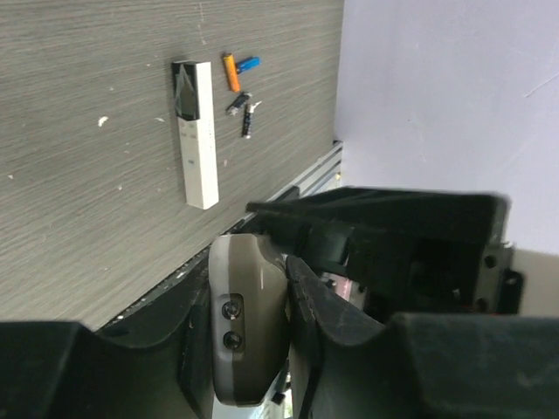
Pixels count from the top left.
Out of the surface at (244,363) and the surface at (162,39), which one is the farther away?
[A] the surface at (162,39)
[B] the surface at (244,363)
Answer:
[A]
What's the depth to the surface at (258,85)?
[A] 73.1 in
[B] 19.3 in
[C] 46.9 in
[D] 30.1 in
Answer:
[B]
What's the depth of the surface at (396,213) in this frame?
[A] 4.5 in
[B] 7.4 in
Answer:
[B]
Which has the larger distance to the camera, the surface at (120,241) or the surface at (523,295)?
[A] the surface at (523,295)
[B] the surface at (120,241)
Answer:
[B]
Say the depth of the surface at (399,226).
[A] 13.7 in
[B] 7.3 in
[C] 25.6 in
[D] 48.0 in
Answer:
[B]
